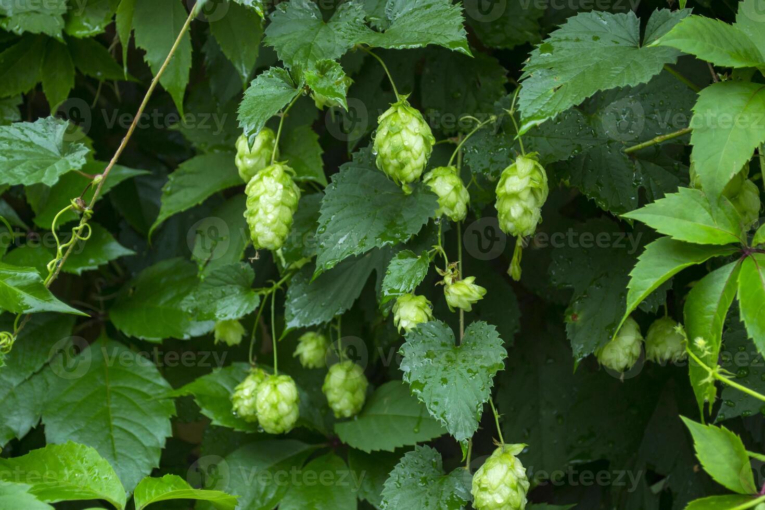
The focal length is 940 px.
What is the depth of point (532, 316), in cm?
53.3
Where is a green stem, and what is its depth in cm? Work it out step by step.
Location: (658, 140)
Edges: (624, 151), (691, 128)
Size in the image = √((691 - 624)² + (151 - 128)²) = 71 px
Real size ≈ 3.2 cm
Depth = focal length · real size / size in the image = 940 · 3.2 / 71 = 42.4 cm
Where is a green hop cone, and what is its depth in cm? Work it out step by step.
Location: (402, 143)
Edges: (402, 97), (405, 192)
Size in the image = √((405 - 402)² + (192 - 97)²) = 95 px
Real size ≈ 4.0 cm
Depth = focal length · real size / size in the image = 940 · 4.0 / 95 = 39.6 cm
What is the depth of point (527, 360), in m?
0.52
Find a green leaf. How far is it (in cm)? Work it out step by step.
Location: (602, 62)
Edges: (518, 99), (689, 11)
Size in the image = √((689 - 518)² + (99 - 11)²) = 192 px
Real size ≈ 7.8 cm
Depth = focal length · real size / size in the image = 940 · 7.8 / 192 = 38.2 cm
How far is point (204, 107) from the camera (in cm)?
54.1
